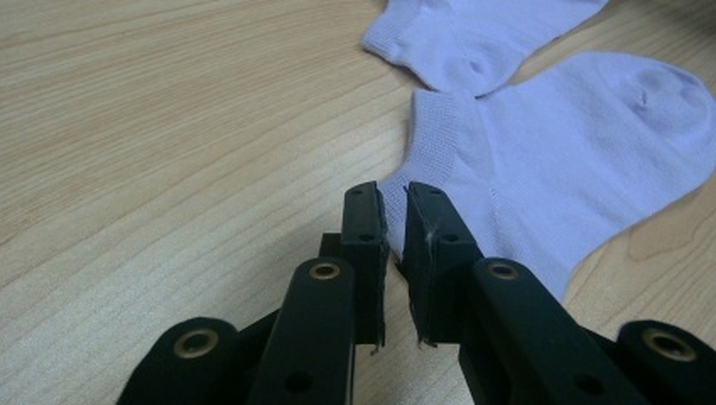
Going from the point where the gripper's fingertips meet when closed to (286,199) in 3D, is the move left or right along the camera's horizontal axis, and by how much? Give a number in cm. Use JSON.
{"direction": "left", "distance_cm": 3.6}

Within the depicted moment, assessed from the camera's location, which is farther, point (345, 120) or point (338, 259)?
point (345, 120)

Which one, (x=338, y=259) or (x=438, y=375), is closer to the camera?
(x=338, y=259)

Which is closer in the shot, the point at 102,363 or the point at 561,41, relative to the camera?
the point at 102,363

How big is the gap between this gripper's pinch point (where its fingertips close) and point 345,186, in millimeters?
33

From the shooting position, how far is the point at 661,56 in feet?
0.693

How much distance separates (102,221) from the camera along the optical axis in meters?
0.121

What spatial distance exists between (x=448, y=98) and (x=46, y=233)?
152 millimetres

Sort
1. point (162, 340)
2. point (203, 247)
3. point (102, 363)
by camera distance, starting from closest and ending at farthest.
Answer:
point (162, 340) < point (102, 363) < point (203, 247)

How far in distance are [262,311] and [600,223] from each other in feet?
0.431

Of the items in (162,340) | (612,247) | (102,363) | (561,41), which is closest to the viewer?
(162,340)

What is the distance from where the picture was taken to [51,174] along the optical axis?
12.7 centimetres

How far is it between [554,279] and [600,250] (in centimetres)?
2.9

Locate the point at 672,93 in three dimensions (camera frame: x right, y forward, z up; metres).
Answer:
(0.152, 0.176, 0.053)

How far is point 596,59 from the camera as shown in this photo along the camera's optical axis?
18.5cm

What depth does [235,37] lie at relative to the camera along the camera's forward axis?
0.173 meters

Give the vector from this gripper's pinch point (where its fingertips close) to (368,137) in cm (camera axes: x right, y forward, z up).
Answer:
(-0.5, 4.0, 3.5)

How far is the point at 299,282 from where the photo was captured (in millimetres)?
69

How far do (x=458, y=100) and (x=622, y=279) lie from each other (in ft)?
0.306

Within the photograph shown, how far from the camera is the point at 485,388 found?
6.6 cm

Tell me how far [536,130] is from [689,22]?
17.1cm

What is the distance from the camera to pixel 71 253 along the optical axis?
115 millimetres

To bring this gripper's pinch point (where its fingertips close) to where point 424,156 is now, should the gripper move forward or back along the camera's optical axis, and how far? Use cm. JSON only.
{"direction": "forward", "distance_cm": 2.8}

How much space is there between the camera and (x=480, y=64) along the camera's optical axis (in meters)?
0.178

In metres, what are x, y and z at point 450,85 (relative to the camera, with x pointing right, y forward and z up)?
(0.042, 0.169, 0.054)

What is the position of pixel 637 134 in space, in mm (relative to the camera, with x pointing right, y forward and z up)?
(126, 164, 31)
